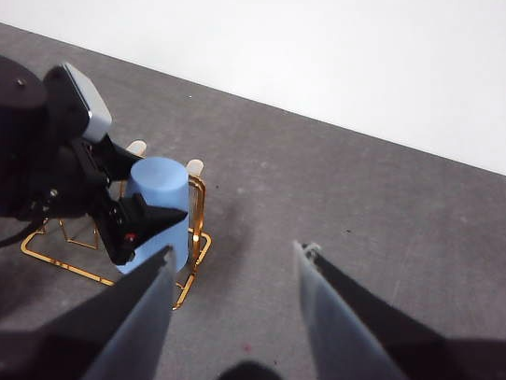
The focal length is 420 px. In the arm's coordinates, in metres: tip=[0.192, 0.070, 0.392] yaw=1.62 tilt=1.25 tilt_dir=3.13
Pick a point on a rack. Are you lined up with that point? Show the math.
Rack: at (189, 274)
Going straight down, the gripper lands: below the picture
Gap right in the picture: about -0.005 m
Gap up in the picture: about 0.258 m
Picture right, in the arm's axes = (cos(yaw), sin(yaw)) = (cos(1.62), sin(1.62)) = (-0.049, 0.999)
Picture up, in the arm's axes = (-sin(yaw), cos(yaw)) = (-0.999, -0.049)
Move = gap right * picture right + gap up * picture up = -0.005 * (-0.049, 0.999) + 0.258 * (-0.999, -0.049) = (-0.257, -0.018) m
New position = tip + move = (0.192, 0.070) + (-0.257, -0.018) = (-0.065, 0.052) m
Distance to move = sqrt((-0.257)^2 + (-0.018)^2) = 0.258 m
Lined up (within 0.02 m)? 0.258 >= 0.02, so no
